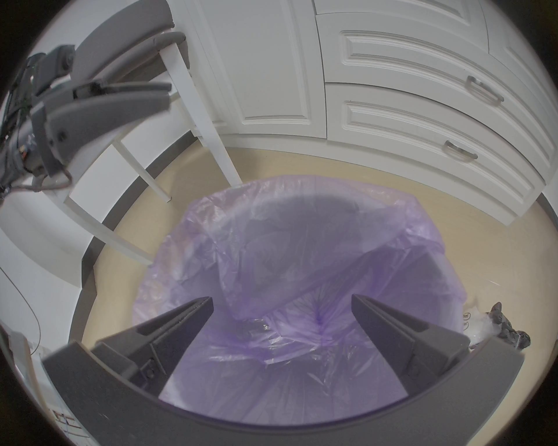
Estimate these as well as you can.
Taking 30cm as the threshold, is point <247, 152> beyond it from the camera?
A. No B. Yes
B
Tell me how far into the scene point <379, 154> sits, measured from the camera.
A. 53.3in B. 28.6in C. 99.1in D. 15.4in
D
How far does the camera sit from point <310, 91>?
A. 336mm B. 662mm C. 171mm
A
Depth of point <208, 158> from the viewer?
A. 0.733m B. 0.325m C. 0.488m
A
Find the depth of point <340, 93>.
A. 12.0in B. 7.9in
A
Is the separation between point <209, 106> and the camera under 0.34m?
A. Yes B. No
B
